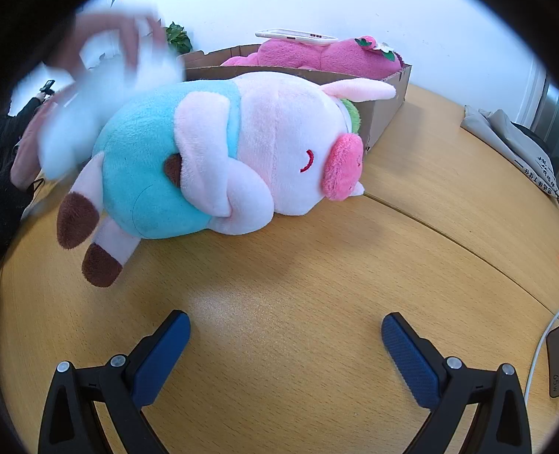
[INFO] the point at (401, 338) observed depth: 0.079 m.
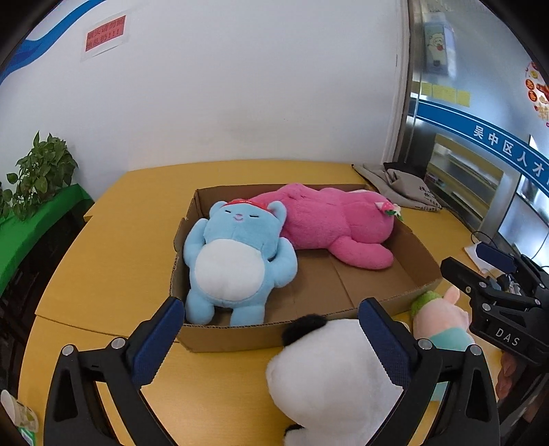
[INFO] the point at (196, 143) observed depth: 0.813 m.
